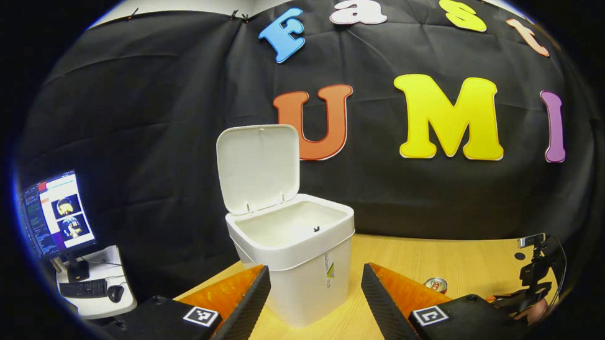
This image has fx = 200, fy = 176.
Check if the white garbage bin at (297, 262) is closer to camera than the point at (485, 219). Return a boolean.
true
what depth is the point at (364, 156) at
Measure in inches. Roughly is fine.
23 in
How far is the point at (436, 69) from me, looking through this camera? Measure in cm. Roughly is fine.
42 cm
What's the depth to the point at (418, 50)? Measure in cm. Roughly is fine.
44 cm
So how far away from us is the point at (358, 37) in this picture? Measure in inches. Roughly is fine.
21 in
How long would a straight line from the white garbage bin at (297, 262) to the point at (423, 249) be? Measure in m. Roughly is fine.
0.49 m
